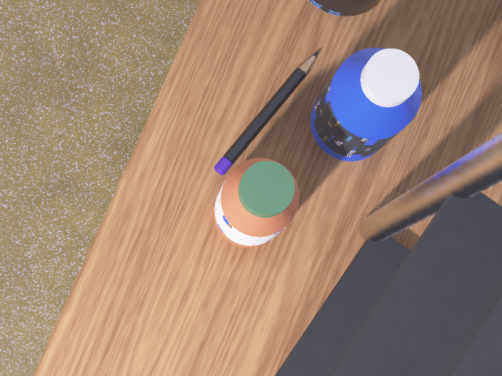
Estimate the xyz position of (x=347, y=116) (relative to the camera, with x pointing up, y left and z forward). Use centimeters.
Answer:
(4.1, -5.5, 65.7)

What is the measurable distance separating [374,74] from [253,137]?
0.130 metres

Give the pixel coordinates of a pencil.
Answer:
(263, 117)

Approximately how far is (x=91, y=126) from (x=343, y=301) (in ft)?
2.940

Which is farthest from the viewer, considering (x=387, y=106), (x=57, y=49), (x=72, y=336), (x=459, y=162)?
(x=57, y=49)

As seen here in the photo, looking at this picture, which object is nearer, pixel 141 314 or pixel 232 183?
pixel 232 183

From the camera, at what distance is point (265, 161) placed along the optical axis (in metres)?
0.629

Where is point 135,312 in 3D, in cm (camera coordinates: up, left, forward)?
(-7.8, 7.2, 71.6)

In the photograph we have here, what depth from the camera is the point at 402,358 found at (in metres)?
0.523

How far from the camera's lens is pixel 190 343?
716 mm

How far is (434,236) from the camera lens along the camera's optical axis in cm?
53.3

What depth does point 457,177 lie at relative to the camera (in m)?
0.517

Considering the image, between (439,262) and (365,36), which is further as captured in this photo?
(365,36)

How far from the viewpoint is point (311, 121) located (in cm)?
74.0

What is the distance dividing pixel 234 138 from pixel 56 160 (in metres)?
0.844

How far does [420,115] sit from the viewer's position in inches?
29.68

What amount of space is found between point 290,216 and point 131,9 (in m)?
0.987

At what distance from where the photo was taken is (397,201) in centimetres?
63.5
